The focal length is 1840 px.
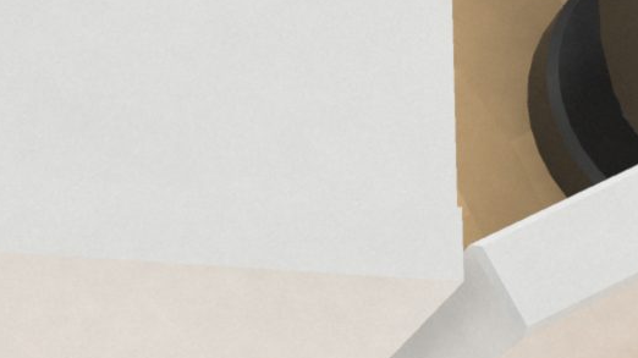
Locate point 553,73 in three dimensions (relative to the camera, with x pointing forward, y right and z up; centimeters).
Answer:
(79.8, 10.1, 4.5)

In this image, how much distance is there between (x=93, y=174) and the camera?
23.3 cm

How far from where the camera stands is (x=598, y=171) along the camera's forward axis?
78.5 cm

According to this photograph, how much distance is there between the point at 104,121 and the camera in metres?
0.24

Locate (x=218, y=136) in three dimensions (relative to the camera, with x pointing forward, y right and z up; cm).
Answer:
(23.8, -1.3, 0.6)

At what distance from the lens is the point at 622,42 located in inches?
29.39

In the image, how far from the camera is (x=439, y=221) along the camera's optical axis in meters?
0.24

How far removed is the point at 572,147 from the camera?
78.9 centimetres

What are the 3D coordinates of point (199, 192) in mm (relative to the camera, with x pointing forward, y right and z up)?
(234, -15, -2)

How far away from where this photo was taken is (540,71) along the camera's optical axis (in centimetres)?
80.9

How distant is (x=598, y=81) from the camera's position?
0.80 m

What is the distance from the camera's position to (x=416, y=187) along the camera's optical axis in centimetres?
24.1
